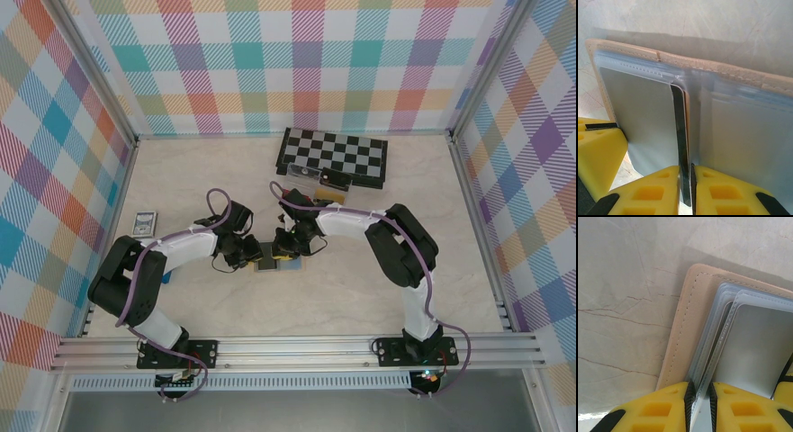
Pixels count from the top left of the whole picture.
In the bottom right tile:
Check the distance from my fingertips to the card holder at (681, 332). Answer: approx 3.4cm
